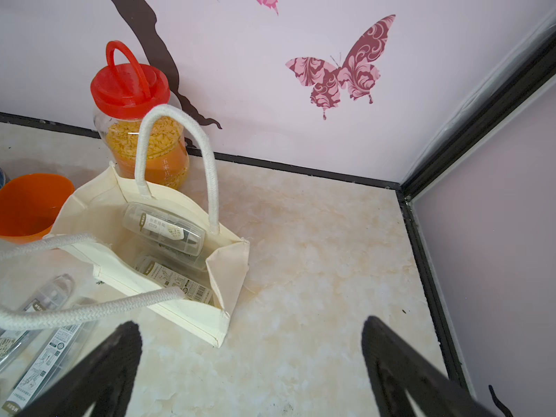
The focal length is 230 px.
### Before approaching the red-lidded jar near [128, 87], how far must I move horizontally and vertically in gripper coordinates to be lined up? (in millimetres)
left by 180 millimetres, up by 74 millimetres

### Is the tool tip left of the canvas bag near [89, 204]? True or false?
false

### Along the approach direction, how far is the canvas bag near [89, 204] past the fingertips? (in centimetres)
21.8 centimetres

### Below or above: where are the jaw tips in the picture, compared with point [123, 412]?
above

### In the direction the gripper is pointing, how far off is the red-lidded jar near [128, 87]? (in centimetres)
30.6 centimetres

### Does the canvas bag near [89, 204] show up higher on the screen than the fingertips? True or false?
true

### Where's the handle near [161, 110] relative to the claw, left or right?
left

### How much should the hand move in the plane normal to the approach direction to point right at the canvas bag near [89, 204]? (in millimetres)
left by 222 millimetres, down by 58 millimetres

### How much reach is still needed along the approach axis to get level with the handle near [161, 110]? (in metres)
0.179 metres

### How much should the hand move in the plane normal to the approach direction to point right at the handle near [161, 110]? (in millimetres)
left by 91 millimetres, up by 59 millimetres

